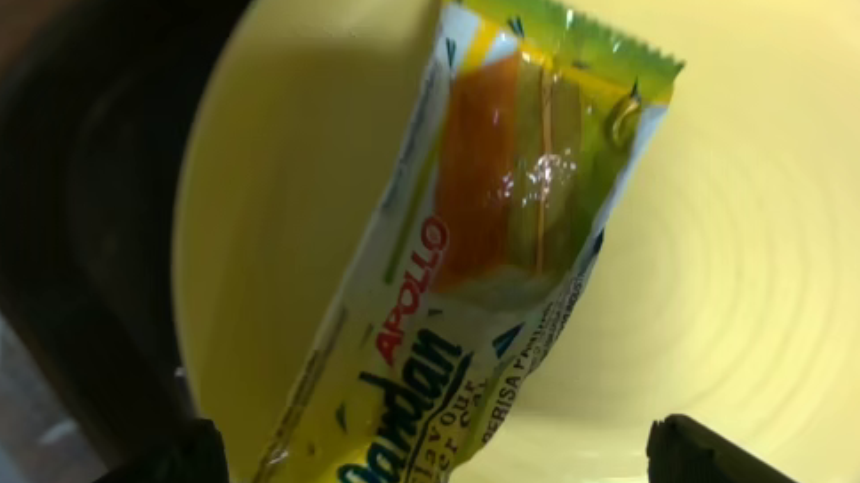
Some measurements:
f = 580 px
fingertip-to-yellow plate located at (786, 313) lateral offset (millimeters; positive means right): 81
the black tray located at (82, 137) in-plane end effector correction (millimeters; count right and down as positive): (-86, -34)
